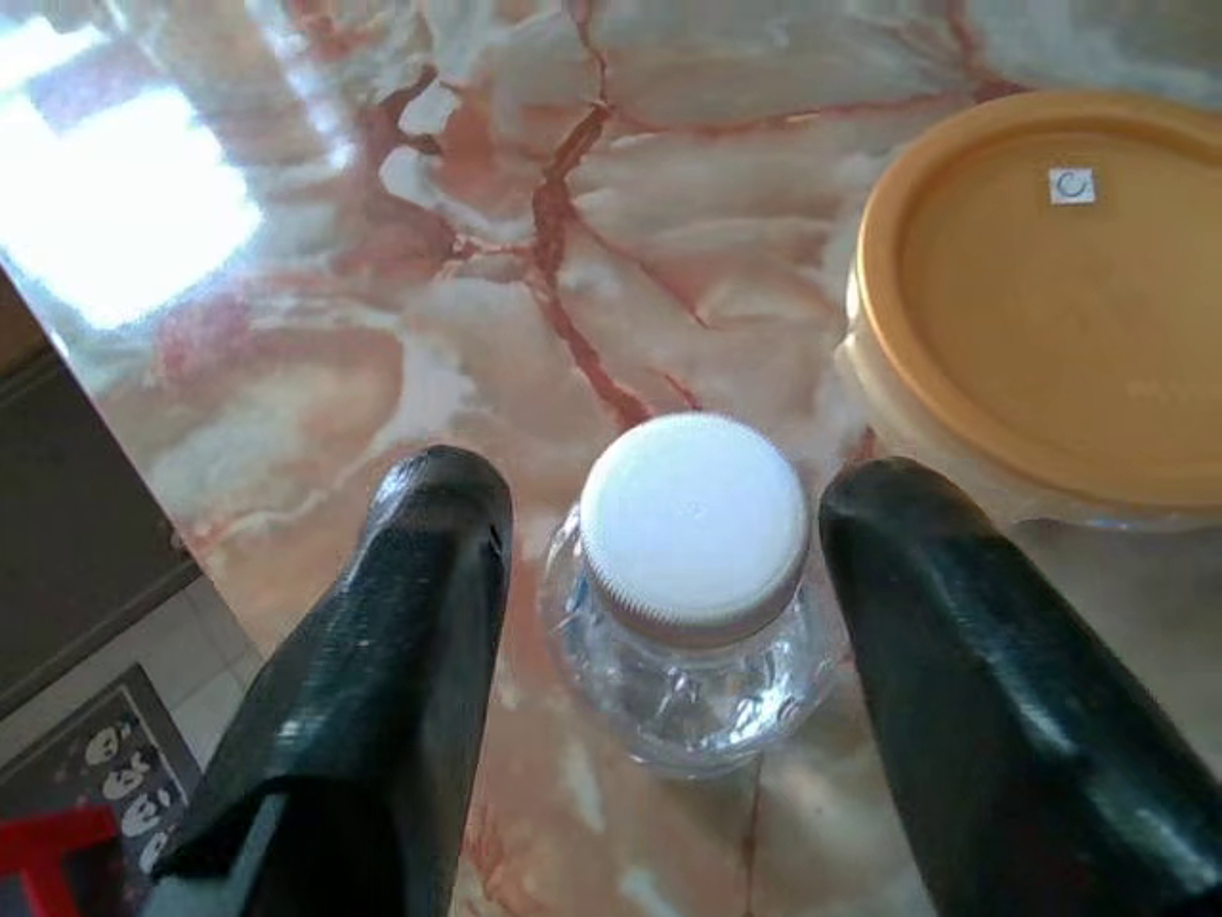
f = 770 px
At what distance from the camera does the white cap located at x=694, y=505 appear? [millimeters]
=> 96 millimeters
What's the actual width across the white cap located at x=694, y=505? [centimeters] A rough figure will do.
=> 3 centimeters
